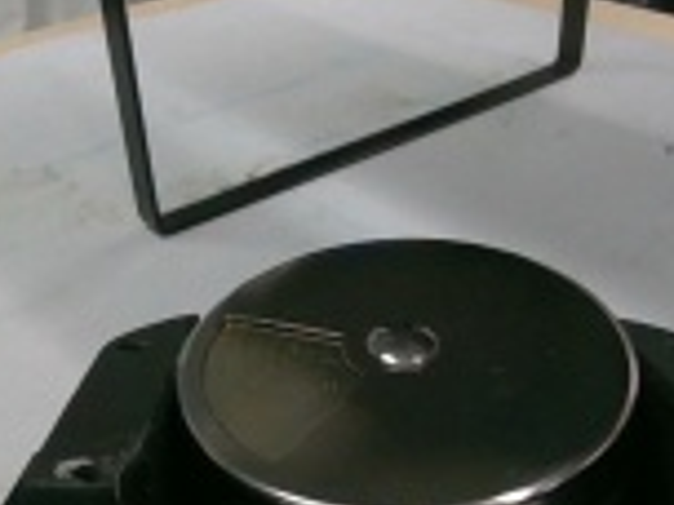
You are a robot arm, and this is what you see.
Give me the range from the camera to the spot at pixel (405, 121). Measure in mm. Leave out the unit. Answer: 358
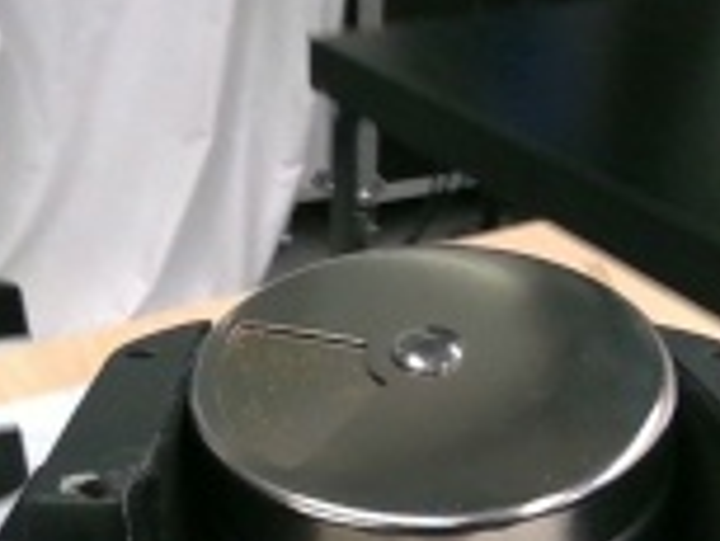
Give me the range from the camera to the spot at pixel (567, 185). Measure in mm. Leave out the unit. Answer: 214
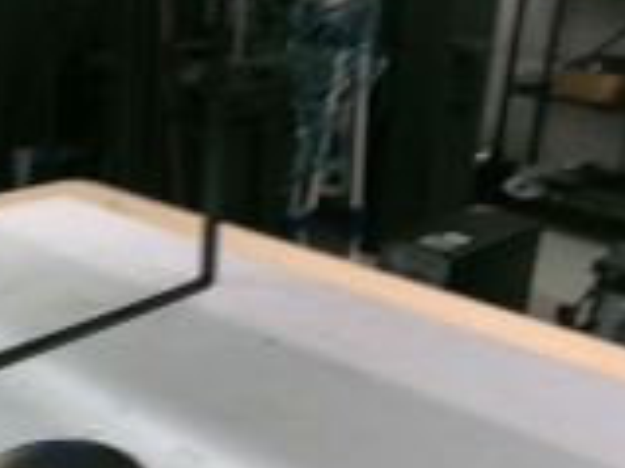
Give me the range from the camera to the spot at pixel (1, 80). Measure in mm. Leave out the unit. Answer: 1987
